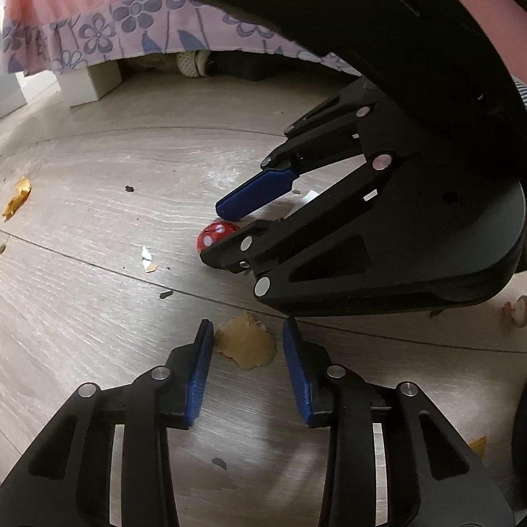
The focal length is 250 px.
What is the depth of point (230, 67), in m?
0.286
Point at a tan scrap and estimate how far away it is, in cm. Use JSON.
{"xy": [247, 345], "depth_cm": 12.5}
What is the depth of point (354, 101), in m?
0.091
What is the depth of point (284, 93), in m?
0.271
